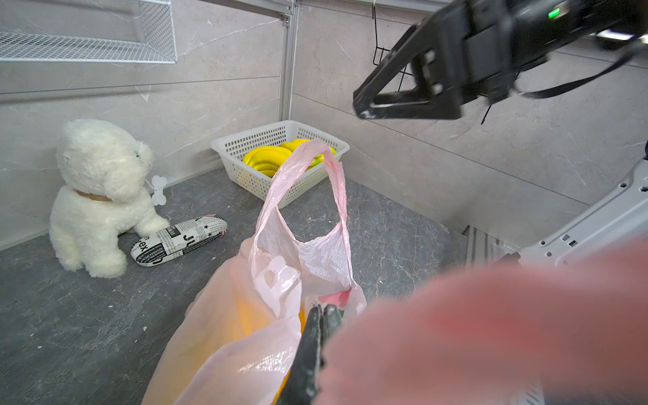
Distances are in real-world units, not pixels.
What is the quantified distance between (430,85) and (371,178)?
65.2 centimetres

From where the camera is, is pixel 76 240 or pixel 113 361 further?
pixel 76 240

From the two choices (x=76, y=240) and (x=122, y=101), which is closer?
(x=76, y=240)

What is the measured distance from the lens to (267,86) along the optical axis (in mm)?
785

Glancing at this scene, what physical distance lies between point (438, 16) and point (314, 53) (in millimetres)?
712

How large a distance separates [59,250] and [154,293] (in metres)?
0.160

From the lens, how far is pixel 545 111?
0.511 meters

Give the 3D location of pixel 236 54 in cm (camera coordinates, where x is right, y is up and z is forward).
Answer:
(-24.9, 37.1, 64.5)

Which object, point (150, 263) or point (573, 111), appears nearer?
point (150, 263)

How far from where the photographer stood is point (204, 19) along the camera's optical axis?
0.545m

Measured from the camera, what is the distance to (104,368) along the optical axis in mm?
290

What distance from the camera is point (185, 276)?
40.4 cm

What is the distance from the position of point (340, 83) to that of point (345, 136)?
163 millimetres

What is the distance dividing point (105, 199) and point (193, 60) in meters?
0.377

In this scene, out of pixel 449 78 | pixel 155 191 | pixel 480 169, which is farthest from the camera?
pixel 480 169

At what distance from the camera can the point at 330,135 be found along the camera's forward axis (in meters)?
0.776

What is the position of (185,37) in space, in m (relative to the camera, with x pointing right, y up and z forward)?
(-0.321, 0.339, 0.523)

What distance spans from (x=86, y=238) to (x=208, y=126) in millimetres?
394

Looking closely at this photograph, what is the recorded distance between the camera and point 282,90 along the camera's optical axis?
84.5 centimetres

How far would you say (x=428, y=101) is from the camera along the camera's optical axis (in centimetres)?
17.2

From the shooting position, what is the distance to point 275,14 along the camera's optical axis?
0.706m

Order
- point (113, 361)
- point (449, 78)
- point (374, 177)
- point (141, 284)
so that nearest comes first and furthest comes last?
point (449, 78) → point (113, 361) → point (141, 284) → point (374, 177)

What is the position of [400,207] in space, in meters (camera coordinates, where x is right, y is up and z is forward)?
(0.238, -0.040, 0.701)
